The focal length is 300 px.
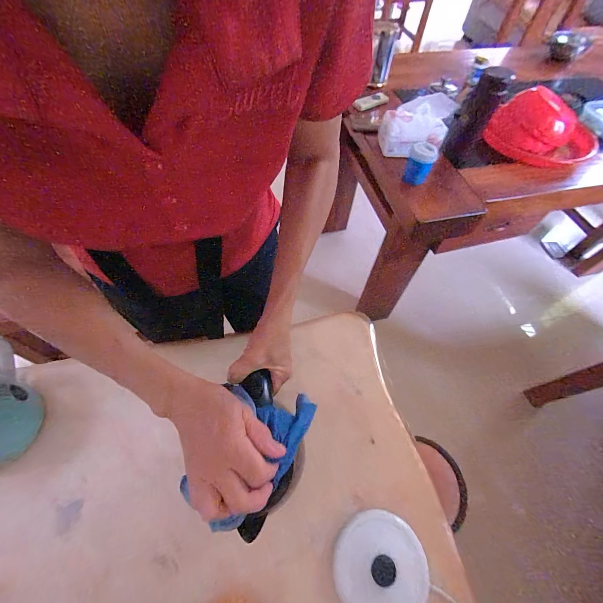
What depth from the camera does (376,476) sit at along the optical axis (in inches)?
20.72

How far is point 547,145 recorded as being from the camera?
78.4 centimetres

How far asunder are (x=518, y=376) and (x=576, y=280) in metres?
0.624

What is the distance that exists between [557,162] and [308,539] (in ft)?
3.449

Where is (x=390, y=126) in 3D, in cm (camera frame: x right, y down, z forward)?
(21.3, -41.8, 71.4)

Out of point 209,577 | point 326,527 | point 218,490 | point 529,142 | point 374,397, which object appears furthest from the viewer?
point 529,142

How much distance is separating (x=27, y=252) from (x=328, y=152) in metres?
0.327

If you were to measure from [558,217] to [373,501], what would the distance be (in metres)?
1.905

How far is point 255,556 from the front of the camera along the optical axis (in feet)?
1.555

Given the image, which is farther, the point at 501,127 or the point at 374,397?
the point at 501,127

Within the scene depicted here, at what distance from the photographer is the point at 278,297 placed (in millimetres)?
369

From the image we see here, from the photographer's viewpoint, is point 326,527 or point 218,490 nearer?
point 218,490

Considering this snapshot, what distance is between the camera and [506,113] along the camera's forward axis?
80.6 centimetres

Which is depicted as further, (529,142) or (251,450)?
(529,142)

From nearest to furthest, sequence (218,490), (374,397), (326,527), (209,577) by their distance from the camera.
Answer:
(218,490) < (209,577) < (326,527) < (374,397)

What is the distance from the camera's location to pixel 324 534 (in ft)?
1.616

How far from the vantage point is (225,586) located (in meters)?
0.444

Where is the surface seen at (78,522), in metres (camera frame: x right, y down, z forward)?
(-0.364, 0.362, 0.490)

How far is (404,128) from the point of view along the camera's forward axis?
69.8cm

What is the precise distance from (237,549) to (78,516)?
0.268 metres

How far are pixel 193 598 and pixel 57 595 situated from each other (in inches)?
8.06

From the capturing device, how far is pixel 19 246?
10.76 inches

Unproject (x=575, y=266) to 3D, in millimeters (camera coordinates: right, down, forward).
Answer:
(1501, -190, 1642)
